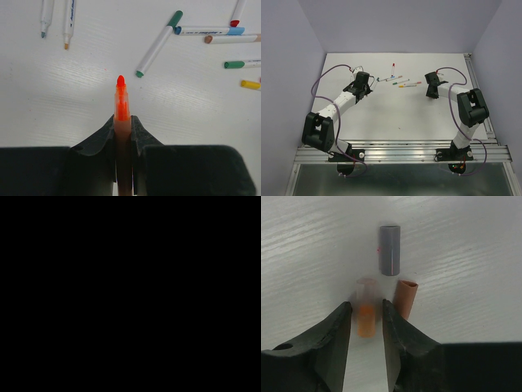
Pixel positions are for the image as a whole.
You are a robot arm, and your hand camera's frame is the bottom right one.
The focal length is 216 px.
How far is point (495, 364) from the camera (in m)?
0.033
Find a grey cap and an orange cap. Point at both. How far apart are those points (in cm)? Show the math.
Grey cap: pixel (389, 249), depth ≈ 13.5 cm
Orange cap: pixel (366, 316), depth ≈ 14.7 cm
Gap in the image plane ≈ 4.7 cm
Depth gap = 14.7 − 13.5 = 1.2 cm
Total distance = √(gap in the image plane² + depth gap²) = √(4.7² + 1.2²) = 4.9 cm
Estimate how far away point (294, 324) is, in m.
0.154
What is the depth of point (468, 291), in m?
0.152
